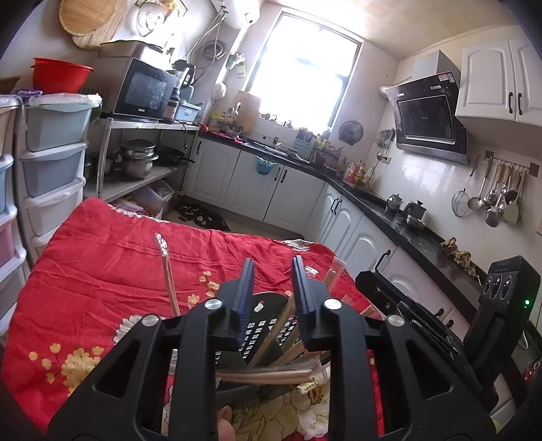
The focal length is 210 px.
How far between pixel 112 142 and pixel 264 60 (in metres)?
1.984

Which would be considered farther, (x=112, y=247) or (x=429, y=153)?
(x=429, y=153)

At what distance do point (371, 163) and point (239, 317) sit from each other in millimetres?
2491

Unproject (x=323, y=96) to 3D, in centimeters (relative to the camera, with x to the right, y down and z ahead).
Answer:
(64.1, -145.8, 218.0)

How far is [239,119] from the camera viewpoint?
2.131m

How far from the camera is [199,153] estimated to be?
1789mm

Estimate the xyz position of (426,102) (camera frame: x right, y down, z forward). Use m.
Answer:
(1.129, -0.819, 1.020)

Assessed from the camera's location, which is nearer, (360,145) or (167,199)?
(167,199)

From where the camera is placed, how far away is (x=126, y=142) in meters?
1.018

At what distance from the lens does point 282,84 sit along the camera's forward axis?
2.140m

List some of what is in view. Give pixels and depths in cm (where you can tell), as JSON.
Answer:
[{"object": "black slotted utensil basket", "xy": [268, 326], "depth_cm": 23.4}, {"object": "red flowered cloth", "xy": [102, 265], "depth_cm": 29.5}, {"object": "black counter", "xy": [407, 231]}]

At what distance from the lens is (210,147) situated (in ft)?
5.819

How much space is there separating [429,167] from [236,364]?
1.758 m

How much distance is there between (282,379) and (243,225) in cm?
194.4

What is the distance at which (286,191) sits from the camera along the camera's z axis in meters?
1.926

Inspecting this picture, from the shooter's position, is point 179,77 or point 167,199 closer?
point 179,77

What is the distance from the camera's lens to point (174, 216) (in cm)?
168.1

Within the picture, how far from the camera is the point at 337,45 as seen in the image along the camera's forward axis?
6.374 feet
